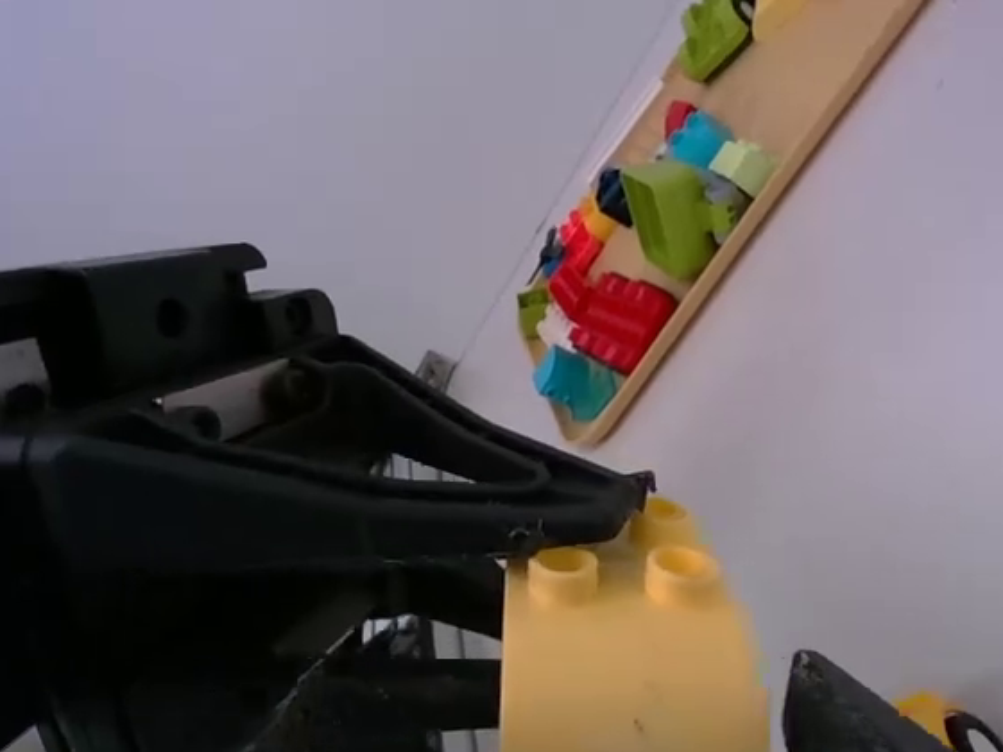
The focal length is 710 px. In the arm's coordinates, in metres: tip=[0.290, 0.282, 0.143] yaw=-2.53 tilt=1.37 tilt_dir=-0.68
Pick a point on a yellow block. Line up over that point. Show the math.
Yellow block: at (634, 724)
Going straight down, the gripper lands: right of the picture
Gap right in the picture ≈ 0.014 m (measured parallel to the ground, though from here the point appears left of the landing spot)
Gap up in the picture ≈ -0.009 m
Picture right, in the arm's axes = (cos(yaw), sin(yaw)) = (cos(-2.53), sin(-2.53)) = (-0.819, -0.574)
Picture up, in the arm's axes = (-sin(yaw), cos(yaw)) = (0.574, -0.819)
Move = gap right × picture right + gap up × picture up = 0.014 × (-0.819, -0.574) + (-0.009) × (0.574, -0.819) = (-0.017, -0.001) m
Goal = tip + move = (0.290, 0.282) + (-0.017, -0.001) = (0.273, 0.281) m
Length of the move = √((-0.017)² + (-0.001)²) = 0.017 m
Lined up before moving (within 0.02 m)? 0.017 < 0.02, so yes
